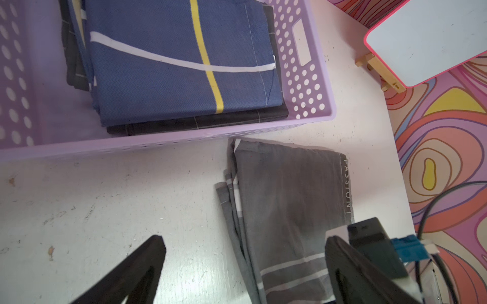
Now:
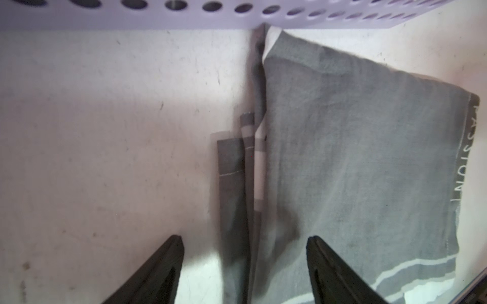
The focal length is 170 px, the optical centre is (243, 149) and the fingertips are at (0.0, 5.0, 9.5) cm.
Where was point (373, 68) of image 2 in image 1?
[282, 148]
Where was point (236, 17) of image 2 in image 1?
[219, 137]
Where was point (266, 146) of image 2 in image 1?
[238, 186]
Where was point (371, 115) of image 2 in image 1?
[284, 169]
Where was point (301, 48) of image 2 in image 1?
[249, 144]
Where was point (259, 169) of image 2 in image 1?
[237, 197]
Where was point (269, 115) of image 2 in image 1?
[239, 173]
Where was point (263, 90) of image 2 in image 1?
[235, 163]
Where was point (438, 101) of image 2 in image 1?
[321, 159]
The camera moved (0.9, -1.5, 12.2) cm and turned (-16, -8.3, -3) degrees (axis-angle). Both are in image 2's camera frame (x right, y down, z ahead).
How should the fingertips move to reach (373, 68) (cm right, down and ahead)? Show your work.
In image 1: (282, 148)
Lens distortion: small
With the camera's turn undone = (282, 148) rotated by (16, 8.3, 3) degrees = (313, 101)
Disparity in x = 313 - 373 = -60 px
Pixels from centre = 313 - 243 = 70 px
Depth = (focal length * move right - pixels from centre * move ahead) / disparity = (170 * 0.9 - 70 * 12.2) / (-60) = (153 - 854) / (-60) = -701 / (-60) = 11.7 cm
Right of the camera ~ 8.9 cm
Down from the camera ~ -5.2 cm
Offset = (right, down, depth) - fingertips = (8.9, -5.2, 11.7) - (0.0, 5.0, 9.5) = (8.9, -10.2, 2.2) cm
Would the fingertips close on that exact spot? no
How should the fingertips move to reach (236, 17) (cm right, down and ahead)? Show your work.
In image 1: (219, 137)
Lens distortion: small, but non-square pixels can throw off triangulation
Estimated depth ~ 8.2 cm
Right of the camera ~ -0.4 cm
Down from the camera ~ -6.0 cm
Offset = (right, down, depth) - fingertips = (-0.4, -6.0, 8.2) - (0.0, 5.0, 9.5) = (-0.4, -11.0, -1.3) cm
Would the fingertips close on that exact spot? no
